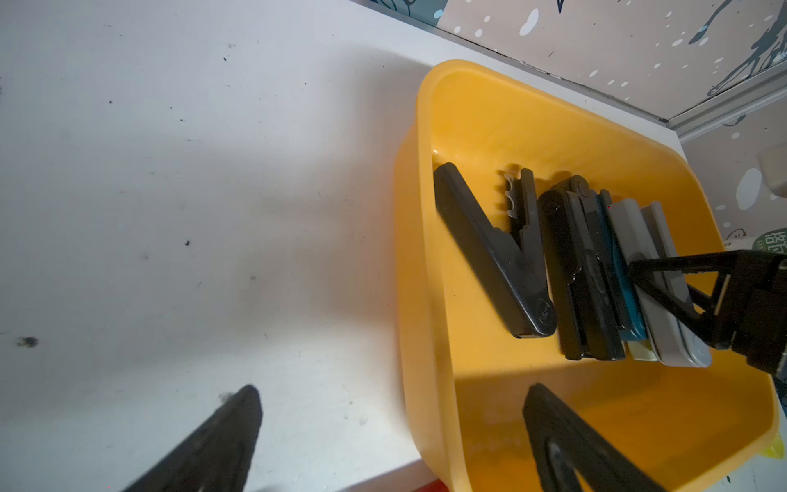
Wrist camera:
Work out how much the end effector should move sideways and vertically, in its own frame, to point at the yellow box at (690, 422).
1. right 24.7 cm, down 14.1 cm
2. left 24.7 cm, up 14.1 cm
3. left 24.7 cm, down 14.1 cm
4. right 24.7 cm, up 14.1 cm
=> 1. right 24.7 cm, down 14.1 cm
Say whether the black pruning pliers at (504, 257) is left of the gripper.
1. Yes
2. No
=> 2. No
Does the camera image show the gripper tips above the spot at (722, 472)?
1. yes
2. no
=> 1. yes
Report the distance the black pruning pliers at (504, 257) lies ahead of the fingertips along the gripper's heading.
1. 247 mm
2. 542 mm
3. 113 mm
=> 3. 113 mm
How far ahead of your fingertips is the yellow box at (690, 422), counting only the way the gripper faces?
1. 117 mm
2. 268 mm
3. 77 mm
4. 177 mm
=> 3. 77 mm
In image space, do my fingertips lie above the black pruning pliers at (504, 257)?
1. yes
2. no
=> 2. no
